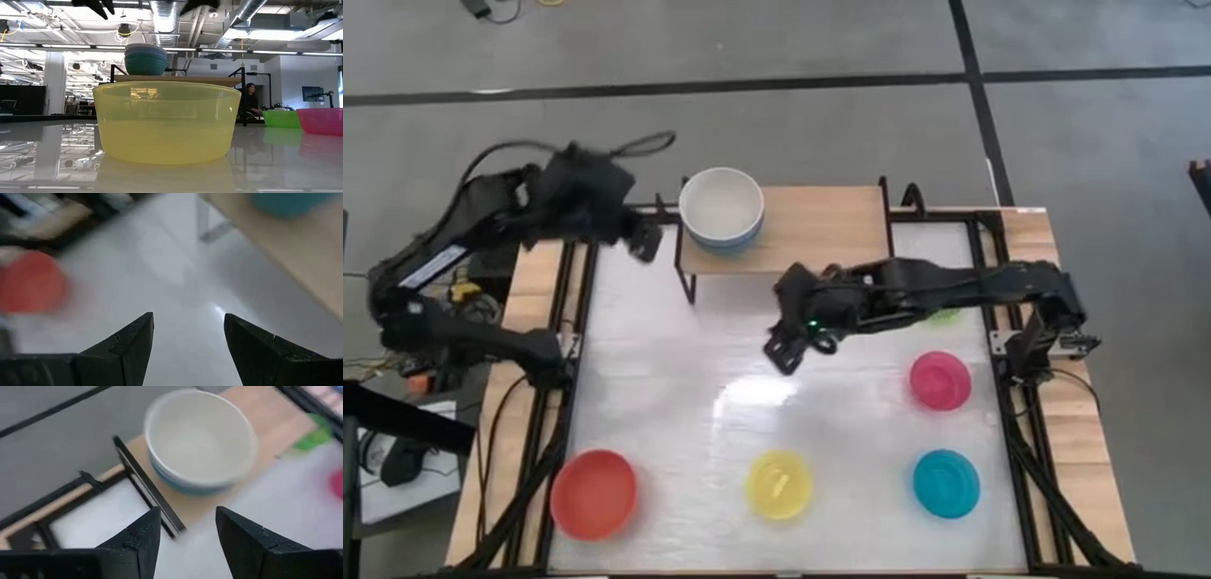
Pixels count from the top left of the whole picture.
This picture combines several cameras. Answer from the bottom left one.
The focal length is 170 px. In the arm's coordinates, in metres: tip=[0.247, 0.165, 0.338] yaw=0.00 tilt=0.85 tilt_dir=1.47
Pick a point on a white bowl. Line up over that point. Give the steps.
White bowl: at (199, 437)
Spot straight below the gripper: (161, 560)
Gap right in the image ≈ 0.040 m
Gap up in the image ≈ 0.155 m
Image right, in the arm's axes = (cos(yaw), sin(yaw)) = (cos(0.00), sin(0.00)) = (1.000, 0.000)
Image up, in the arm's axes = (-sin(yaw), cos(yaw)) = (0.000, 1.000)
Move = gap right × image right + gap up × image up = 0.040 × (1.000, 0.000) + 0.155 × (0.000, 1.000) = (0.040, 0.155) m
Goal = tip + move = (0.247, 0.165) + (0.040, 0.155) = (0.287, 0.320) m
Length of the move = √(0.040² + 0.155²) = 0.160 m
Already lined up (within 0.02 m)? 0.160 ≥ 0.02, so no
